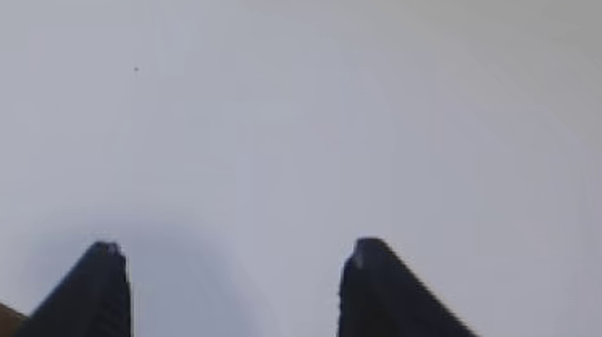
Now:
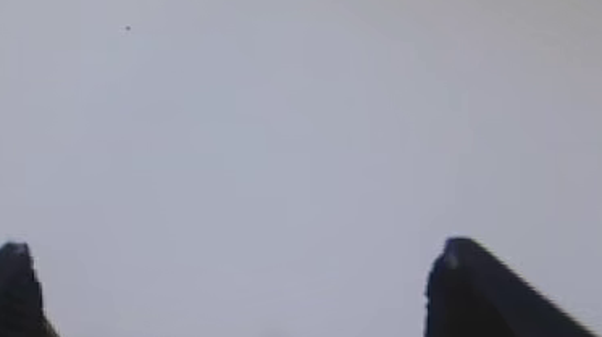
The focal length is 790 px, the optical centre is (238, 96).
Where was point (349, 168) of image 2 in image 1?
[319, 209]
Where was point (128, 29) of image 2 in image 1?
[134, 64]
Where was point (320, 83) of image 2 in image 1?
[301, 125]
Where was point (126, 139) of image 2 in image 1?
[129, 172]
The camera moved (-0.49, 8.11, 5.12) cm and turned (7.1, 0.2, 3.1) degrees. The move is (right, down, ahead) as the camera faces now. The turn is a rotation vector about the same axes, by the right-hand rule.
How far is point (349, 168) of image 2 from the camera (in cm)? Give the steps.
Same point in image 1: (319, 209)
Lens distortion: small
Corrected for the turn = (319, 209) rotated by (-7.1, -0.2, -3.1) degrees = (327, 306)
Parallax in y = 306 - 168 = 138 px
Pixels from centre = 306 - 96 = 210 px
Depth = (focal length × move down - pixels from centre × move ahead) / parallax = (790 × 8.11 - 210 × 5.12) / 138 = (6406.9 - 1075.2) / 138 = 5331.7 / 138 = 38.6 cm
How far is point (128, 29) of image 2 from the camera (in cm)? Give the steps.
Same point in image 1: (134, 64)
Lens distortion: small
Corrected for the turn = (134, 64) rotated by (-7.1, -0.2, -3.1) degrees = (132, 168)
Parallax in y = 168 - 29 = 139 px
Pixels from centre = 168 - 96 = 72 px
Depth = (focal length × move down - pixels from centre × move ahead) / parallax = (790 × 8.11 - 72 × 5.12) / 139 = (6406.9 - 368.64) / 139 = 6038.26 / 139 = 43.4 cm
